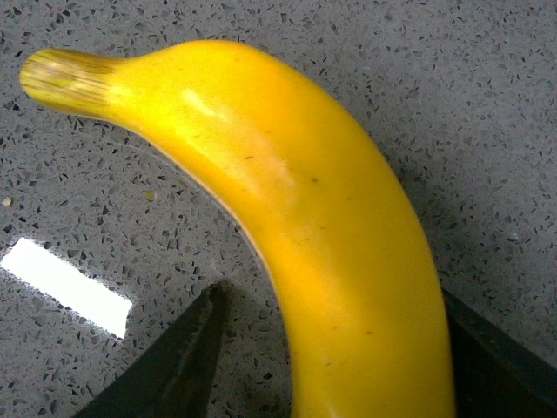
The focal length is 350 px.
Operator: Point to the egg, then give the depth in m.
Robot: No egg visible
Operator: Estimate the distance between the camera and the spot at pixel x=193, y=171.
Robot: 0.079 m
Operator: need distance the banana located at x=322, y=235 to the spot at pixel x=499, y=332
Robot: 0.049 m
